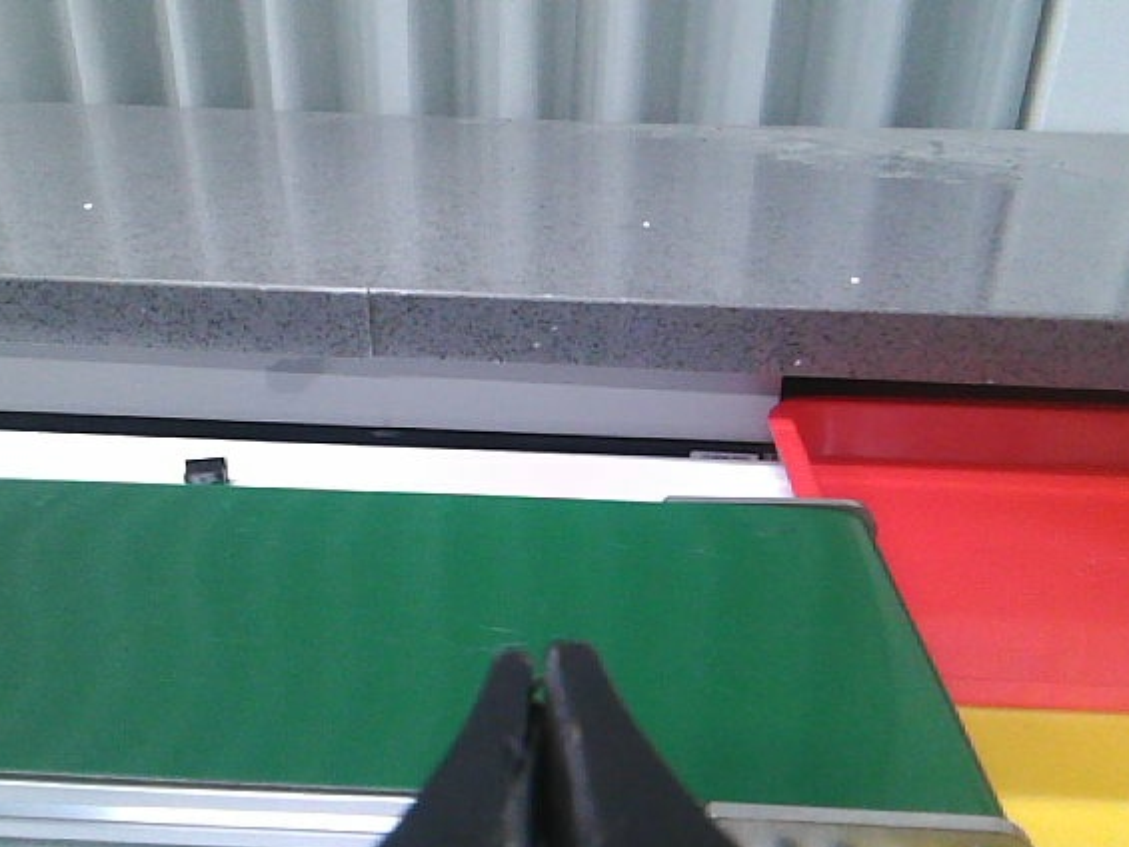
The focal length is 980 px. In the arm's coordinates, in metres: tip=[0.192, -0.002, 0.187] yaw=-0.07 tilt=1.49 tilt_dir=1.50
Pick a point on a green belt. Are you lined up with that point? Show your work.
Green belt: at (384, 600)
Where the gripper would land, going straight down: below the picture
Gap right in the picture: about -0.057 m
Gap up in the picture: about 0.178 m
Picture right, in the arm's axes = (cos(yaw), sin(yaw)) = (cos(-0.07), sin(-0.07)) = (0.998, -0.070)
Picture up, in the arm's axes = (-sin(yaw), cos(yaw)) = (0.070, 0.998)
Move = gap right * picture right + gap up * picture up = -0.057 * (0.998, -0.070) + 0.178 * (0.070, 0.998) = (-0.044, 0.182) m
Target = tip + move = (0.192, -0.002) + (-0.044, 0.182) = (0.148, 0.180) m
Distance to move = sqrt((-0.044)^2 + 0.182^2) = 0.187 m
Lined up (within 0.02 m)? 0.187 >= 0.02, so no
